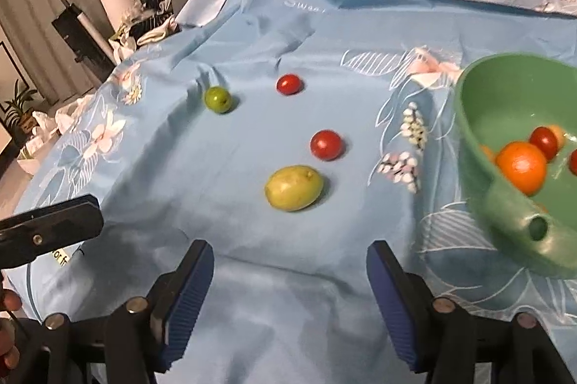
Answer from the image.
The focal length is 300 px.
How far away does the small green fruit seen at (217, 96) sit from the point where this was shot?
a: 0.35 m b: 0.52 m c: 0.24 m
a: 0.35 m
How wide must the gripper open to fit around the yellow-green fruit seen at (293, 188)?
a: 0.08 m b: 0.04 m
b: 0.04 m
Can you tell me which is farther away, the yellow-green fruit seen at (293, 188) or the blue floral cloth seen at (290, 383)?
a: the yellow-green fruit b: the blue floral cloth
a: the yellow-green fruit
